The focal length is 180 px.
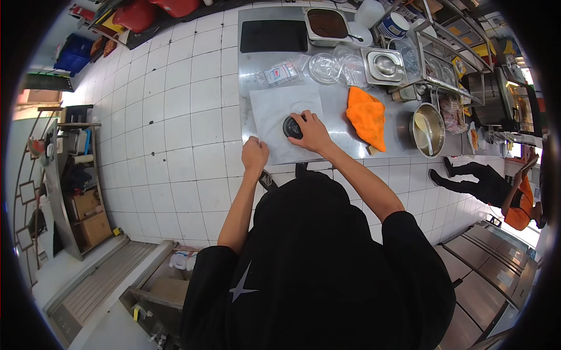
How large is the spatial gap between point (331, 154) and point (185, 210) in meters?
1.541

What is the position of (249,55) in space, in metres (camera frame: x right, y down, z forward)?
(-0.117, -0.472, 0.554)

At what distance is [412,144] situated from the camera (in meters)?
0.642

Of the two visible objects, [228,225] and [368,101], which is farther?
[368,101]

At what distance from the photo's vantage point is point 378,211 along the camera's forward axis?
399mm

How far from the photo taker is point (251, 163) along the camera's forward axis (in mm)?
518

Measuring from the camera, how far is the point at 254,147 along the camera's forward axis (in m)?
0.542

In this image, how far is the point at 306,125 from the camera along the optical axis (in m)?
0.529

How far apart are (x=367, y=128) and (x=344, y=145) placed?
4.29 inches

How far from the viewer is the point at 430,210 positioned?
160.7cm

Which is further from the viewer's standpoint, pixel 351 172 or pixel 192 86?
pixel 192 86

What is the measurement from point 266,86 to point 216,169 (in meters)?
1.094

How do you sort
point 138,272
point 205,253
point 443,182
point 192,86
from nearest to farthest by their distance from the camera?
point 205,253 < point 138,272 < point 192,86 < point 443,182

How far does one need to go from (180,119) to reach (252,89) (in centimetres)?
120.5

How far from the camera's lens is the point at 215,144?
1456 millimetres

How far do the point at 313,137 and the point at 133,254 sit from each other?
213.4 cm

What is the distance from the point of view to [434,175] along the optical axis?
1512mm

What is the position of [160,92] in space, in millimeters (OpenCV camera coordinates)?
(-1196, -874, 1340)

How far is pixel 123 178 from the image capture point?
4.929ft

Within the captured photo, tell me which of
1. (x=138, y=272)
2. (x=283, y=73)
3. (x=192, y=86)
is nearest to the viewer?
(x=283, y=73)

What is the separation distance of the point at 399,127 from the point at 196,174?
1545 millimetres

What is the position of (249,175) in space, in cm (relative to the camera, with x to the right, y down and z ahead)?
(-8.7, -1.0, 50.5)

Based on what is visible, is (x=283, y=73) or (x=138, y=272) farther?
(x=138, y=272)
